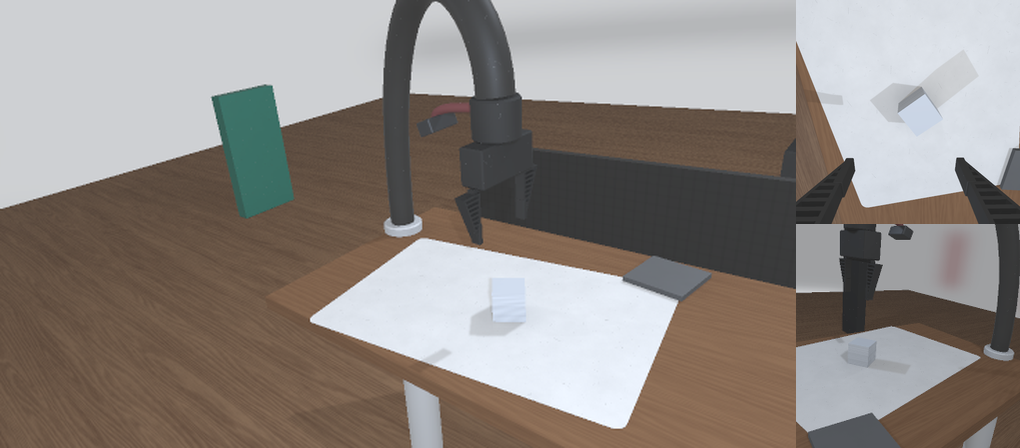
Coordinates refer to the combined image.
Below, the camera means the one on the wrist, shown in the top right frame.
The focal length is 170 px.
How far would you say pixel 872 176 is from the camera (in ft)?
1.244

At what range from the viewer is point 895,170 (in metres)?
0.375

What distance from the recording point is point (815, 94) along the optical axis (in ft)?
1.023

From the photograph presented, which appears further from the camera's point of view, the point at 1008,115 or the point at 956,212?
the point at 956,212

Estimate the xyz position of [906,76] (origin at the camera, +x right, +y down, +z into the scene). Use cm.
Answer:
(-0.3, -6.3, 30.4)

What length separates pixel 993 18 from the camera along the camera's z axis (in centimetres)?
27.4

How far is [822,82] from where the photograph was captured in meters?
0.304

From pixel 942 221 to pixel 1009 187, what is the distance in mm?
187

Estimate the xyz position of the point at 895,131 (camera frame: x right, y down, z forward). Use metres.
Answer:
(-0.025, 0.040, 0.342)

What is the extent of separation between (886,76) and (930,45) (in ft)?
0.304

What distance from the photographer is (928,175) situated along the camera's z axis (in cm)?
38.2

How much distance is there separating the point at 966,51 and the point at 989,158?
0.768 ft

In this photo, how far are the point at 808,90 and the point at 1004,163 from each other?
1.409ft

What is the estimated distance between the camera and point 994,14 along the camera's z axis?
272 millimetres

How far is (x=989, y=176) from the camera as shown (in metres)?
0.387

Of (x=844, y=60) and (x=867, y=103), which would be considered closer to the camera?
(x=844, y=60)
